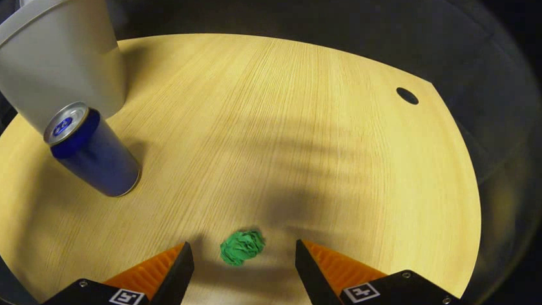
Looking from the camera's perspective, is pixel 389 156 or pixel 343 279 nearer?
pixel 343 279

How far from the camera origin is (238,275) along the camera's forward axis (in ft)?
0.46

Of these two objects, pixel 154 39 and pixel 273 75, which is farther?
pixel 154 39

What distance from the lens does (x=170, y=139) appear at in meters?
0.22

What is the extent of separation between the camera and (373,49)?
40.9 centimetres

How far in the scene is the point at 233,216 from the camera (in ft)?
0.56

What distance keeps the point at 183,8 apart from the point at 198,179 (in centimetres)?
53.3

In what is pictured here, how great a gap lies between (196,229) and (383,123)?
0.935ft

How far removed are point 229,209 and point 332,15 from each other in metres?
0.49

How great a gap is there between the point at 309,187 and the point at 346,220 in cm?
5.3

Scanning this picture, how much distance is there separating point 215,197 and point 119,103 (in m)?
0.23

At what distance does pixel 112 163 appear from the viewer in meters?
0.14

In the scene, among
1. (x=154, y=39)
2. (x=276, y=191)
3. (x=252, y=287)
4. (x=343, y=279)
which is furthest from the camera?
(x=154, y=39)

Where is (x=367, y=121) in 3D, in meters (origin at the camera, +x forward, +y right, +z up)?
(0.269, 0.138, 0.050)

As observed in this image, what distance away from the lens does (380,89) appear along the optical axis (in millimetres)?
338

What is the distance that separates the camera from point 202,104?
257mm

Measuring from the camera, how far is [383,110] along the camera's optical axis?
29.3 centimetres

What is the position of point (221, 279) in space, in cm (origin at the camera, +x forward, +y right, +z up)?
(13.7, -3.6, -11.9)

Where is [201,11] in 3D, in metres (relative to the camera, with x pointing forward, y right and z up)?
(0.406, -0.162, 0.426)

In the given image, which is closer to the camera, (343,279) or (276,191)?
(343,279)

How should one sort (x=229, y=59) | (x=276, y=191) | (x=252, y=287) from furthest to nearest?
(x=229, y=59) → (x=276, y=191) → (x=252, y=287)

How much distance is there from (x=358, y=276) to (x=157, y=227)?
167mm

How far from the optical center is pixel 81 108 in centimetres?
11.2
